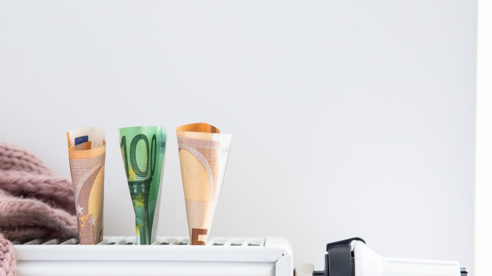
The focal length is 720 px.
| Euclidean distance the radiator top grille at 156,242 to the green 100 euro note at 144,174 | 47 millimeters |
